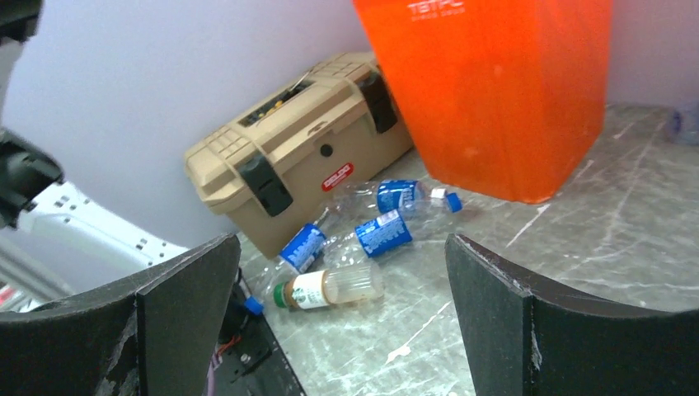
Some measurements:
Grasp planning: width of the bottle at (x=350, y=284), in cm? 5.2
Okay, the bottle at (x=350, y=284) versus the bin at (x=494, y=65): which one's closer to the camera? bin
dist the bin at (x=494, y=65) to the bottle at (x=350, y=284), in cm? 33.9
